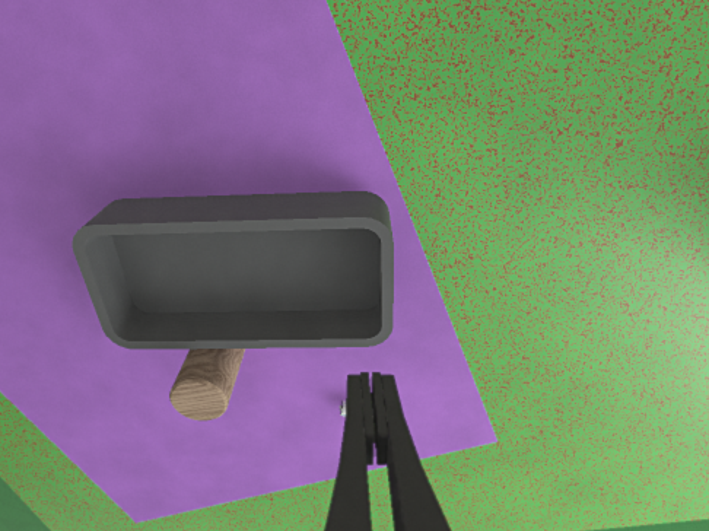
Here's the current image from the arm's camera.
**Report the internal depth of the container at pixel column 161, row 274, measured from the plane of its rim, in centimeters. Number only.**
3

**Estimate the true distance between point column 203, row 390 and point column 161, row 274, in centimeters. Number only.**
7

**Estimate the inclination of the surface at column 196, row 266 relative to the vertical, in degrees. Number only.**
90

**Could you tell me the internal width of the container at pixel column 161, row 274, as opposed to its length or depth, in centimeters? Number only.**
7

